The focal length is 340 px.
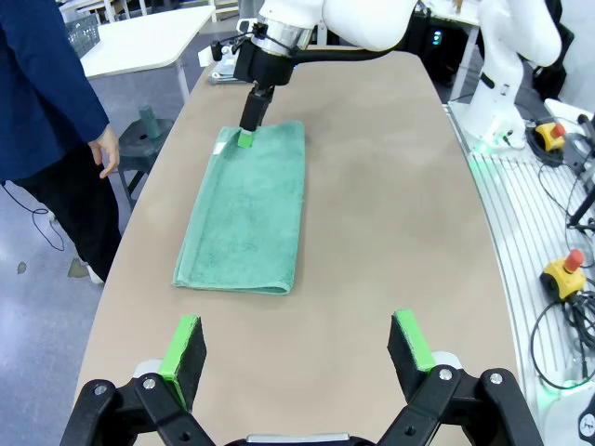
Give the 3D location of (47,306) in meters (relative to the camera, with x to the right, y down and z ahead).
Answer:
(-1.255, 0.388, 1.346)

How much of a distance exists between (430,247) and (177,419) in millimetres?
469

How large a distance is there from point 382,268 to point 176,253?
0.30m

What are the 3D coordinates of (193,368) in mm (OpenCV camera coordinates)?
(-37, 50, 111)

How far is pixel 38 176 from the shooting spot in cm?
67.4

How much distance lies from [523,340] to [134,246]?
714 mm

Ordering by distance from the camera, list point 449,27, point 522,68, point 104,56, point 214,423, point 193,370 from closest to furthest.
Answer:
point 193,370, point 214,423, point 522,68, point 104,56, point 449,27

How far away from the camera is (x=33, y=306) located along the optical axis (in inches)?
52.77

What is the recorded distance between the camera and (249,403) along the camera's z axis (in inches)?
14.14

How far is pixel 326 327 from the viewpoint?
0.41 meters

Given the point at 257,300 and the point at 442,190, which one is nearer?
the point at 257,300

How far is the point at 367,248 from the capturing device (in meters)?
0.48

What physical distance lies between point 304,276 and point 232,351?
0.14 meters

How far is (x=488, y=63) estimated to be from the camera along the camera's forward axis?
2.280 feet

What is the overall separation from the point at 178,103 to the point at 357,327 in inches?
91.37

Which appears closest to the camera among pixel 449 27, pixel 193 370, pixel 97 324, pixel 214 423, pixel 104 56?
pixel 193 370

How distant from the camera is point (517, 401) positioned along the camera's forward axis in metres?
0.07

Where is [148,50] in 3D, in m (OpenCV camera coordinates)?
(-0.498, -0.600, 0.948)

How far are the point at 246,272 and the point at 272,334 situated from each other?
96mm

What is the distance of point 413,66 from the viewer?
81.8 centimetres

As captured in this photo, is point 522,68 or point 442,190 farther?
point 522,68

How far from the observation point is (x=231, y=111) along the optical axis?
688 millimetres

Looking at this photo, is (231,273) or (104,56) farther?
(104,56)
